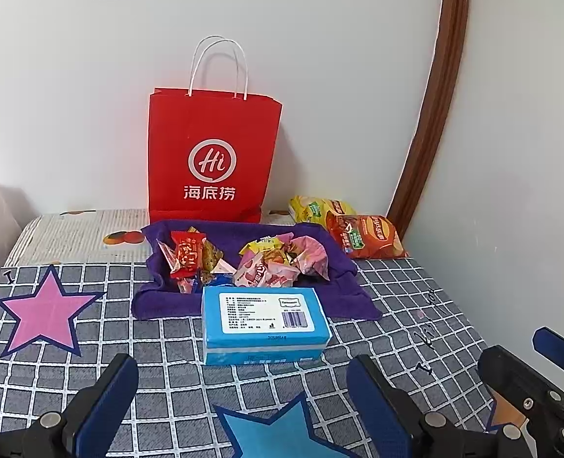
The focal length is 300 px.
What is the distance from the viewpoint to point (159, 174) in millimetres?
499

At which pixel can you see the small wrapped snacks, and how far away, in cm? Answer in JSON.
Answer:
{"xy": [247, 259], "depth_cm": 48.2}

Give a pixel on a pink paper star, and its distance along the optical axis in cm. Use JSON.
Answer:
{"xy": [42, 311], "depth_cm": 32.4}

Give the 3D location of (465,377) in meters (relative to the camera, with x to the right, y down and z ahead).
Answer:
(0.321, 0.230, 0.394)

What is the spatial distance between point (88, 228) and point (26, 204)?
0.20 meters

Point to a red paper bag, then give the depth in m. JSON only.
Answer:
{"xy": [213, 157], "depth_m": 0.511}

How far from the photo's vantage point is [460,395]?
360 millimetres

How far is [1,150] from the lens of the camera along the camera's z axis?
42.0 cm

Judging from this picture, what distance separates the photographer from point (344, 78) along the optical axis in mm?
640

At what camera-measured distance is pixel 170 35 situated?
46.8 centimetres

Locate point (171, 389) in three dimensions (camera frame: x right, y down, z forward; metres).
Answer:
(-0.124, 0.181, 0.290)

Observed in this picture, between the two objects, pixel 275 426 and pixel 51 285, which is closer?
pixel 275 426

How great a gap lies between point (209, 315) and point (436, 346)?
390mm

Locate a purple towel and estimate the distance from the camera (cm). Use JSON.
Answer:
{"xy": [345, 299], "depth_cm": 45.6}

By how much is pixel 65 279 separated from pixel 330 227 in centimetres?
52.0

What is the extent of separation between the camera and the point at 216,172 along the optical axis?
1.743ft

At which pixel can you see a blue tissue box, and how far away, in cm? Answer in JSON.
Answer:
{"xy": [265, 325], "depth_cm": 34.2}

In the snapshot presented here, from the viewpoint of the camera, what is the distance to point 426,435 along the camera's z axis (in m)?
0.06

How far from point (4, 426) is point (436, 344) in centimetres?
64.6

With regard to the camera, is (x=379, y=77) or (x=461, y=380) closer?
(x=461, y=380)

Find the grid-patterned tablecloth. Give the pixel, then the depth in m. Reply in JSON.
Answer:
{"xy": [385, 328], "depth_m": 0.465}

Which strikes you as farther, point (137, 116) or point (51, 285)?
point (137, 116)

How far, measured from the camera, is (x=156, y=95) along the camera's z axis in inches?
16.72
